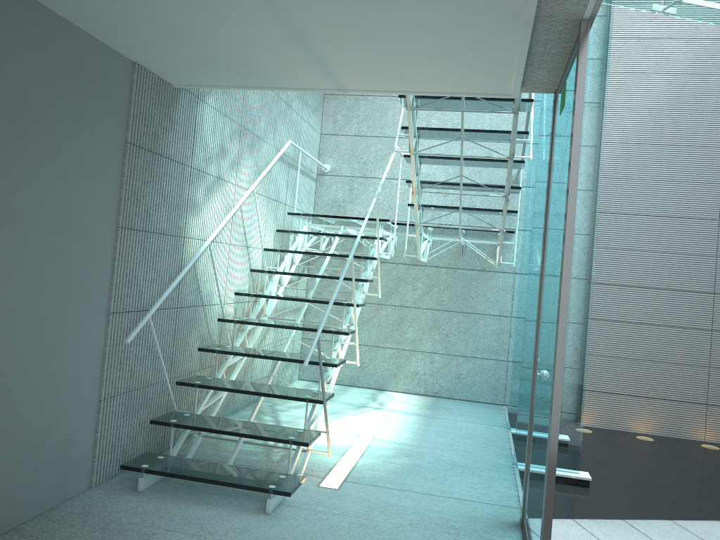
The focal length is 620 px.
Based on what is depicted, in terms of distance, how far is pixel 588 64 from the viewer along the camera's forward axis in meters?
3.89

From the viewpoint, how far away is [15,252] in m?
2.31

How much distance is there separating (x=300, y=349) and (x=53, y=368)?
361 centimetres

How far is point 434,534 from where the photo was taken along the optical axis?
8.84 feet

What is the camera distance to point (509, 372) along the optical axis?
5.15 m

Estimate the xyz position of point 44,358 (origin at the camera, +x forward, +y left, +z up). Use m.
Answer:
(2.51, 1.27, -0.45)

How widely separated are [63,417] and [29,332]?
46cm

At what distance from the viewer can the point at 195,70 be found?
3011 mm

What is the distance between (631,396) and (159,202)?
422cm

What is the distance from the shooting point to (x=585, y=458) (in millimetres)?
4352

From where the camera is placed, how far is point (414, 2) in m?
2.05

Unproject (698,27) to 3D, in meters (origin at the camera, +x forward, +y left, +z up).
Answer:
(5.39, -2.93, 1.91)

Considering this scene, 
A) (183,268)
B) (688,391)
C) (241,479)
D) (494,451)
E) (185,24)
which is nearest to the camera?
(185,24)

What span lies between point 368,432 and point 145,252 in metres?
2.05

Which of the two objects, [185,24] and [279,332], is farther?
[279,332]

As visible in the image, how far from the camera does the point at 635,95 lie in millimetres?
5457

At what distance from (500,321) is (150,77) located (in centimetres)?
384

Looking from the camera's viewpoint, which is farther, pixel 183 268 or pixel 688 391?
pixel 688 391

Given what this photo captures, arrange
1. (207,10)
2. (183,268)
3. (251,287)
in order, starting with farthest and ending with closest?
(251,287)
(183,268)
(207,10)

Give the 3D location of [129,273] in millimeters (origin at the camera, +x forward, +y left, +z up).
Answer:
(3043, 1128, -121)

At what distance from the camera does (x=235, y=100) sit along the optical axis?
4096 millimetres

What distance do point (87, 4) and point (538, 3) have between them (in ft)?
5.33

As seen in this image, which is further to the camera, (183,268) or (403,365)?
(403,365)
